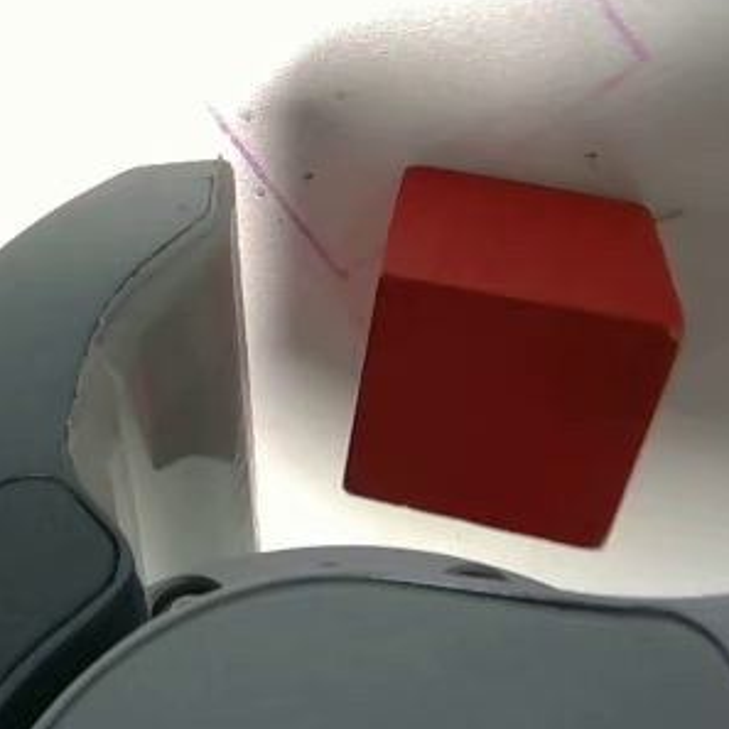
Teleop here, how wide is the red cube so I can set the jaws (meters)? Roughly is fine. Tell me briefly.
Looks like 0.04 metres.

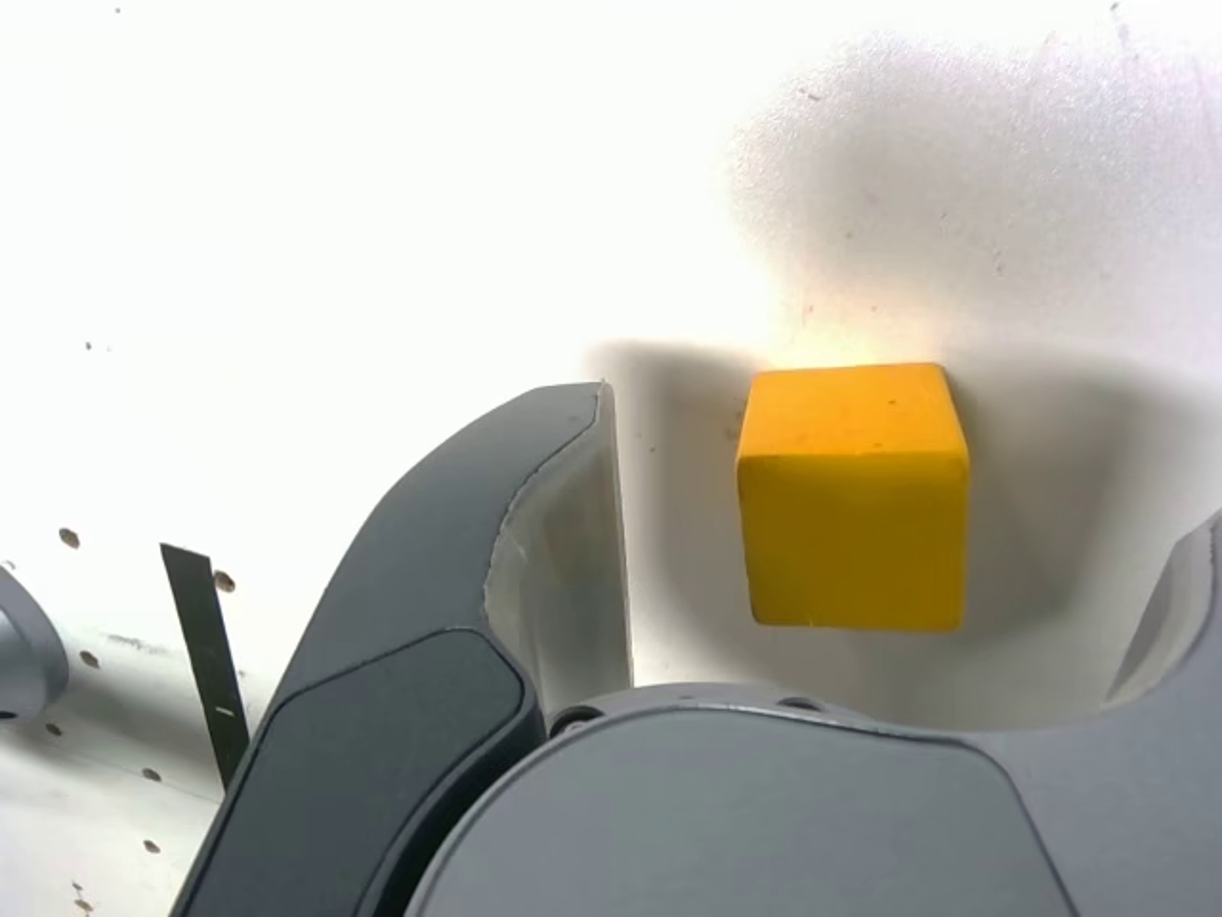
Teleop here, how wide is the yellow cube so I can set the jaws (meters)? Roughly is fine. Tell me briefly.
Looks like 0.04 metres.

